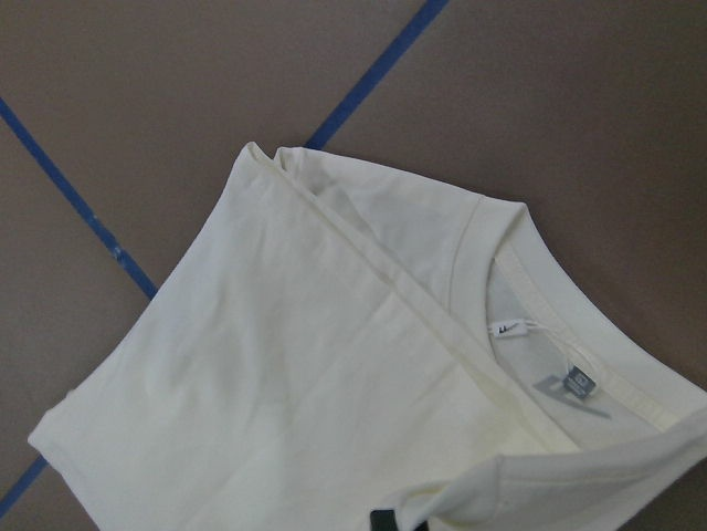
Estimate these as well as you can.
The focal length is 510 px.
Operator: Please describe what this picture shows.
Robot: The picture shows a partly folded white garment, with small tags at its neckline, lying on a brown surface marked with blue lines.
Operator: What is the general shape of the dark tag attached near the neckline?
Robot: Roughly square
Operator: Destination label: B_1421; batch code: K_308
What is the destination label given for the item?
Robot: B_1421
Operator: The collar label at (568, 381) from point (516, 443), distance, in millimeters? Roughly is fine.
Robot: 45 millimetres
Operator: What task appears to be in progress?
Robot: A gripper appears to be handling or folding a garment.
